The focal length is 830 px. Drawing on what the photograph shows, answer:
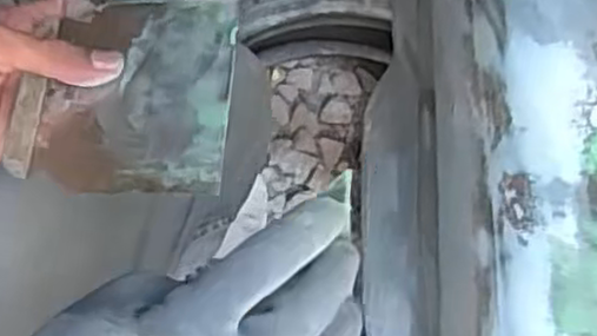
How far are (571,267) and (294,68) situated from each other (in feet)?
1.807

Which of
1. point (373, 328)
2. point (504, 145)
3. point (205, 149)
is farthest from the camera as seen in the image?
point (373, 328)

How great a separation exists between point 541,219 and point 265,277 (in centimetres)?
11.3

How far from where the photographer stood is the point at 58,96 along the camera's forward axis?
1.461 ft

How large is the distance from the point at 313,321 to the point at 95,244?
0.581 feet

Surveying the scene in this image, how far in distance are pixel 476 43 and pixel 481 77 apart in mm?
14

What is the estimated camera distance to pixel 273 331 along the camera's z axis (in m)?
0.354

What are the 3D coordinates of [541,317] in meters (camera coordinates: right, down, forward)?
(0.098, 0.061, 0.348)

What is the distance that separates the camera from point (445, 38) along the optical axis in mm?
395

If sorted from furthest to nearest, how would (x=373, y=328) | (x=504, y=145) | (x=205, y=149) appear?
(x=373, y=328), (x=205, y=149), (x=504, y=145)

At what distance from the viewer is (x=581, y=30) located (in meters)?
0.313

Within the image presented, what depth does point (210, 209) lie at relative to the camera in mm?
517

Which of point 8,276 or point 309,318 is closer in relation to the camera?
point 309,318

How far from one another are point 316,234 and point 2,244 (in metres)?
0.208

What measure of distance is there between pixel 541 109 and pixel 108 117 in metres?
0.221

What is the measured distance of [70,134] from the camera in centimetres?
43.4

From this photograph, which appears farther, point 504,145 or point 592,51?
point 504,145

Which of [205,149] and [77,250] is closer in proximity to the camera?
[205,149]

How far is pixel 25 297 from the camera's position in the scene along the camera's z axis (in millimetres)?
470

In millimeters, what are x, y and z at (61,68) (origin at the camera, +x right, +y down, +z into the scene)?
(-125, -52, 432)

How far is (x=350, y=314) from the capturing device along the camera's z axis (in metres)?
0.402

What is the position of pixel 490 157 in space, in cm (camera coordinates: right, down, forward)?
(7.9, -0.4, 35.2)

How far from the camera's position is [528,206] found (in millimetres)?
340
